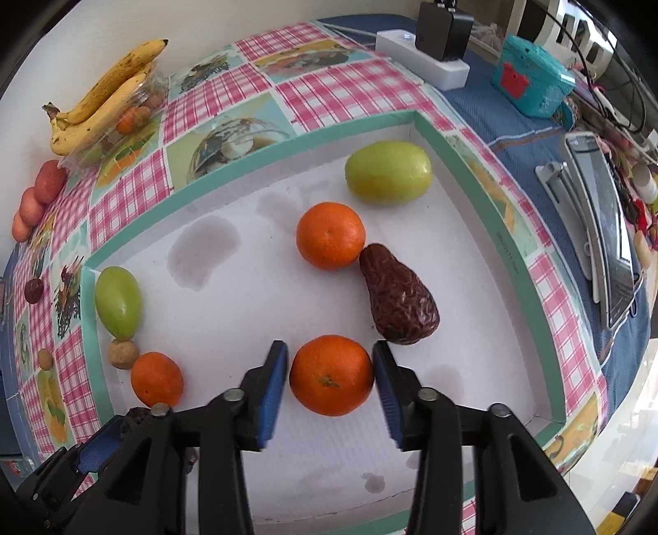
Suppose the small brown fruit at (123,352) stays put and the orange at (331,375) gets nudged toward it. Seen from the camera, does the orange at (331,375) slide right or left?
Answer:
left
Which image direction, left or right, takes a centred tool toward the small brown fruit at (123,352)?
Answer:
left
